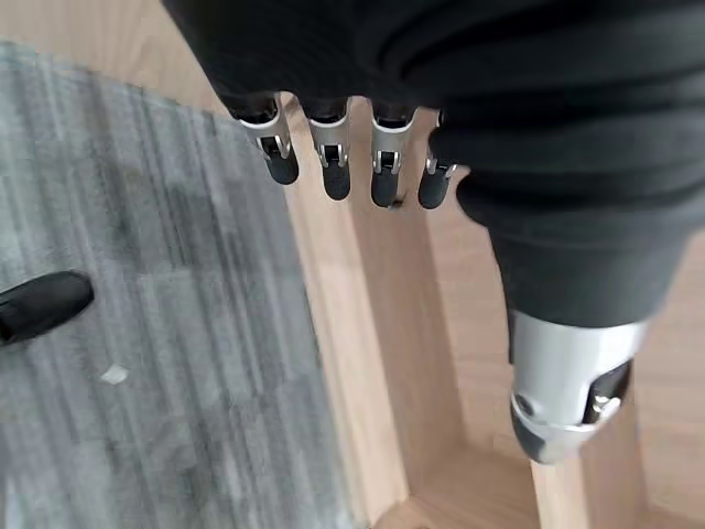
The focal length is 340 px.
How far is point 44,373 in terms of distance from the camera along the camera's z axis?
1.555ft

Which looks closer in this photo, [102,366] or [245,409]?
[102,366]

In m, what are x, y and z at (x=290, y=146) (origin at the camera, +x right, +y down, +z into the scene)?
(-0.031, -0.062, 0.158)

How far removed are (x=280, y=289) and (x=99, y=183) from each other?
32.7 centimetres

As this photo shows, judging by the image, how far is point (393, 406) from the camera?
0.738 m

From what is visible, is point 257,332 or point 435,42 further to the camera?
point 257,332

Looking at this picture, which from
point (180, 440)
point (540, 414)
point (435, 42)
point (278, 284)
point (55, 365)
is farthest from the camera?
point (278, 284)

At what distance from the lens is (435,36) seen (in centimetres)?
6.2

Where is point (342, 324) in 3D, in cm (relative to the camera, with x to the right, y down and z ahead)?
(-3.3, 8.4, 69.1)

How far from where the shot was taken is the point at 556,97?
0.061 metres

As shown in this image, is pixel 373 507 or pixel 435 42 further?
pixel 373 507

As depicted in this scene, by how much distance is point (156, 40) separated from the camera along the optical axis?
0.427 m

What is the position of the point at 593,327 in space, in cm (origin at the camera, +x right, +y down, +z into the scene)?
(6.0, 1.1, 8.8)

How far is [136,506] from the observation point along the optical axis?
20.62 inches

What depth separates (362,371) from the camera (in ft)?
2.317

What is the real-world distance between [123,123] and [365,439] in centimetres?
69.4

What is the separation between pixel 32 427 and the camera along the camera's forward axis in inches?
18.22

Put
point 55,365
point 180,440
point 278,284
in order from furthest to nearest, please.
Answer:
point 278,284 → point 180,440 → point 55,365

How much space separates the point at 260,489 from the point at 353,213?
56.0cm

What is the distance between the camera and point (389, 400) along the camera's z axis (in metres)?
0.732

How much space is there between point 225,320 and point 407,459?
479mm

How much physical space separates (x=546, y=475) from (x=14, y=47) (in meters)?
0.861

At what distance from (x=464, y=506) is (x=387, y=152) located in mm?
709
